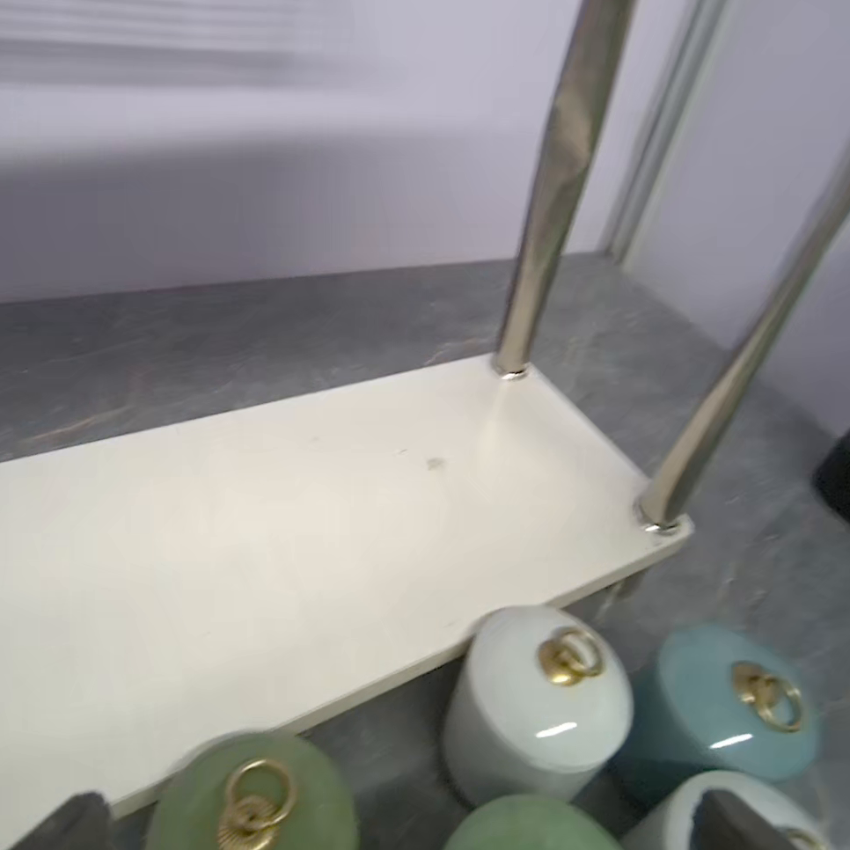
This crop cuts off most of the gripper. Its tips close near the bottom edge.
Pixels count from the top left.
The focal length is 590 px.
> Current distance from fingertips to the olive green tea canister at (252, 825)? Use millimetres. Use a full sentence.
From the fingertips, the distance to the olive green tea canister at (252, 825) comes to 133 millimetres.
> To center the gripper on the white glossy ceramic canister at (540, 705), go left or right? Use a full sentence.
In this image, the white glossy ceramic canister at (540, 705) sits on the gripper's right.
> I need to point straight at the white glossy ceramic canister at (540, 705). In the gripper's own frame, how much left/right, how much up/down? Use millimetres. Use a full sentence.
In the gripper's frame, pointing the fingers straight at the white glossy ceramic canister at (540, 705) calls for a shift of 66 millimetres right and 102 millimetres down.
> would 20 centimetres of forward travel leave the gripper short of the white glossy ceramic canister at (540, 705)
No.
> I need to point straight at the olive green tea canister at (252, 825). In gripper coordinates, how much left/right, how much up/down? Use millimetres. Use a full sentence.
The alignment correction needed for the olive green tea canister at (252, 825) in gripper coordinates is 46 millimetres left and 102 millimetres down.
